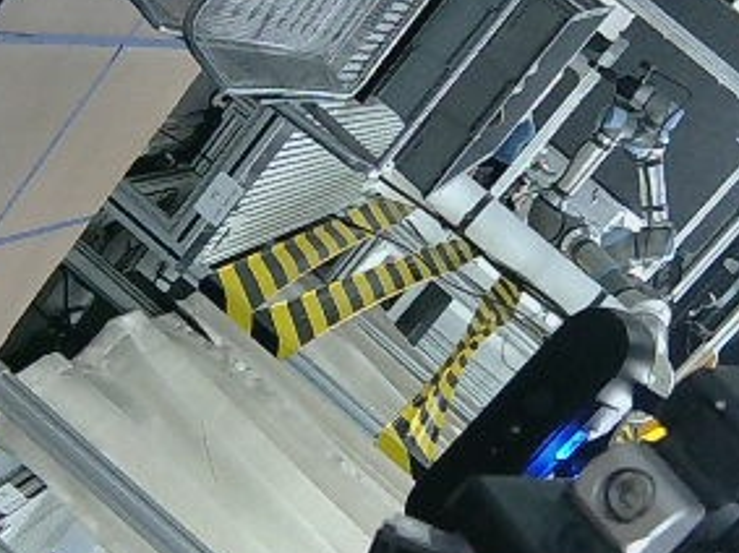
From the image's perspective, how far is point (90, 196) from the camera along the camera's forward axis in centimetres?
129.5

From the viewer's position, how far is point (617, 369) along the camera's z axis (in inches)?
12.79

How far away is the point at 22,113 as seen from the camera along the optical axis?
3.236 feet

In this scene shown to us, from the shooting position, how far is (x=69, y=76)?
101.4 cm

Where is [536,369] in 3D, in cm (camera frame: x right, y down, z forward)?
(4.8, 2.6, 34.5)

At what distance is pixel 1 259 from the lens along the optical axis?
1.204m

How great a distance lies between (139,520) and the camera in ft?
5.208

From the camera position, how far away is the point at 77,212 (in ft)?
4.234

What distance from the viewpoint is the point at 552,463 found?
0.331 metres

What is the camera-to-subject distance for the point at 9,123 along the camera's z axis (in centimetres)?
98.4
